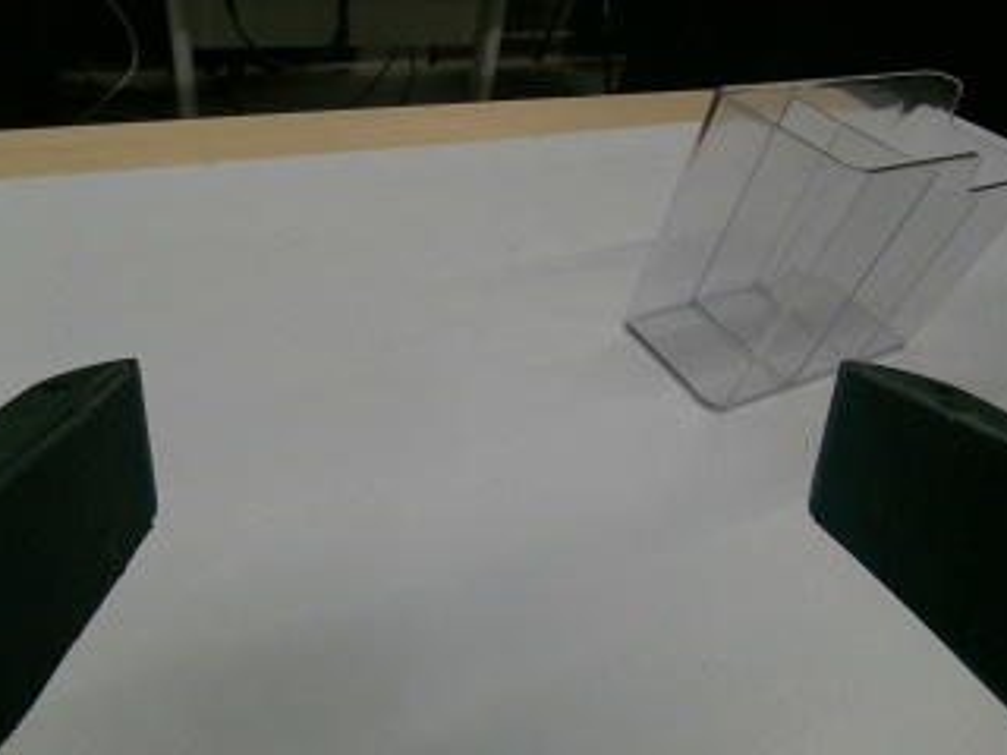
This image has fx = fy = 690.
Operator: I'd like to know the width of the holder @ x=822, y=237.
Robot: 15.6 centimetres
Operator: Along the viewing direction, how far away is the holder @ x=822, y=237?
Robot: 21.4 centimetres
